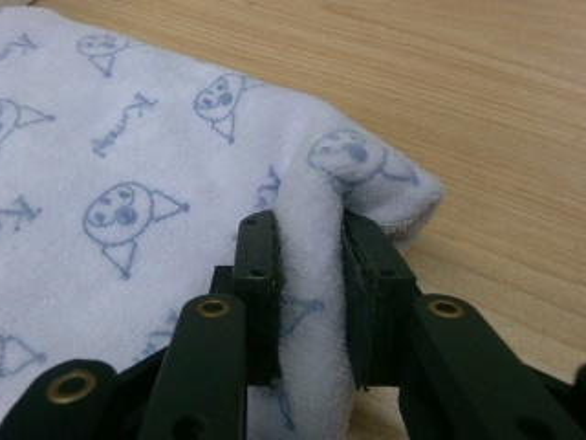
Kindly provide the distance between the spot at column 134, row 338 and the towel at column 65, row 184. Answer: 6.0 cm.
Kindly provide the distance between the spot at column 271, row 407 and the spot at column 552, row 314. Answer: 8.6 cm.
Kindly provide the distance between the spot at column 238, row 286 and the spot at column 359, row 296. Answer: 2.3 cm.
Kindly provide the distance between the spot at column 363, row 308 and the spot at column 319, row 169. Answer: 3.2 cm.
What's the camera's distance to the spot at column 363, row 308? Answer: 7.4 cm.
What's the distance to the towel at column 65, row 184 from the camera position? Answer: 11.2 cm.
